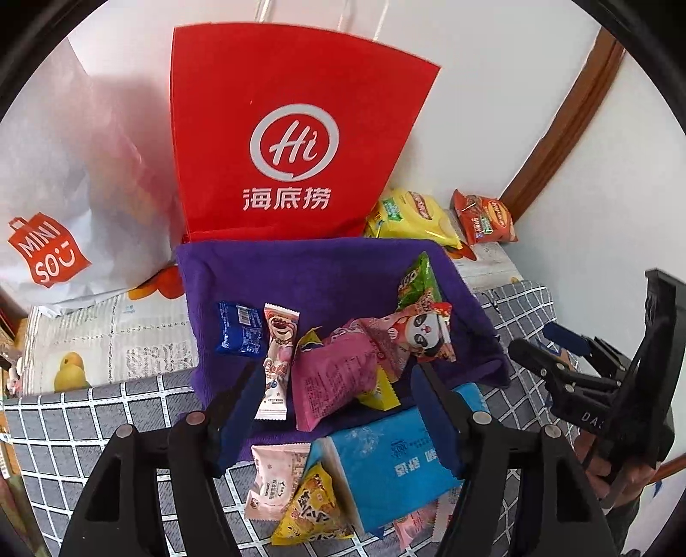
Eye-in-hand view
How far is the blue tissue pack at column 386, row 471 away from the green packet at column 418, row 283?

8 inches

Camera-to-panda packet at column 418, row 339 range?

9 inches

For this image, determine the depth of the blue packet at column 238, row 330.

9 inches

